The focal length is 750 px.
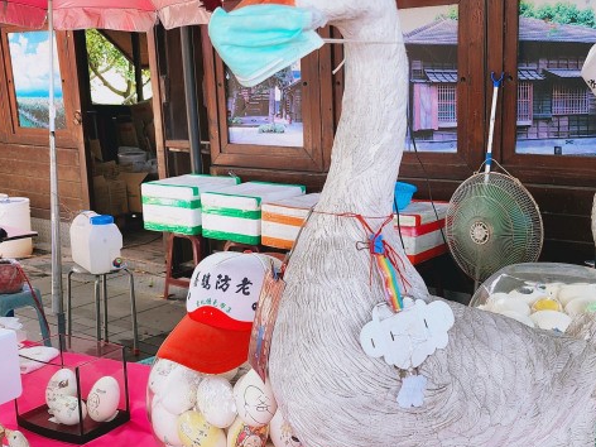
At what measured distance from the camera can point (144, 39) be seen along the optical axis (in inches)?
347

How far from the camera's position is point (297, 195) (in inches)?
184

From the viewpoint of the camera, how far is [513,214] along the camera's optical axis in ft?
9.05

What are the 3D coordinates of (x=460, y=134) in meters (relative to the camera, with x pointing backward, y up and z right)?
(-4.43, 0.50, 0.91)

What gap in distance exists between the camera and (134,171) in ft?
26.0

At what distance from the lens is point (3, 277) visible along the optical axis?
3.12 metres

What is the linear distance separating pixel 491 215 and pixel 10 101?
19.4ft

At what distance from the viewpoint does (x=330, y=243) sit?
2.93 ft

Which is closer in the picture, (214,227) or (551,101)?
(551,101)

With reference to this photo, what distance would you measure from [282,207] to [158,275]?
2135 mm

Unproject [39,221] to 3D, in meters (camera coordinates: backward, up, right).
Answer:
(-7.35, 0.02, -2.62)

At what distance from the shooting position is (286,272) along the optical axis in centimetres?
94

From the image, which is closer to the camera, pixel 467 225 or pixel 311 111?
pixel 467 225

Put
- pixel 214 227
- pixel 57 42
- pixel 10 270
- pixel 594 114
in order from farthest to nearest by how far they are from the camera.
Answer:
pixel 57 42 > pixel 214 227 > pixel 594 114 > pixel 10 270

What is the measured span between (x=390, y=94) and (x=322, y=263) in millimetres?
225

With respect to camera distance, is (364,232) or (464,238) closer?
(364,232)

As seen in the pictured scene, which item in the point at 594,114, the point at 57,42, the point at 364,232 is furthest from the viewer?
the point at 57,42

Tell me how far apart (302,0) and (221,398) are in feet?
2.11

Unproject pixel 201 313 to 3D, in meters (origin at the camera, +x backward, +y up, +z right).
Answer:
(-1.24, -0.15, -0.16)

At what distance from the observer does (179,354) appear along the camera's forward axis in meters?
1.22

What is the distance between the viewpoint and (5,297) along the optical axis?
302cm

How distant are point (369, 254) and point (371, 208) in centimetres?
6

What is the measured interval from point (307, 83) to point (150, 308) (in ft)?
6.53
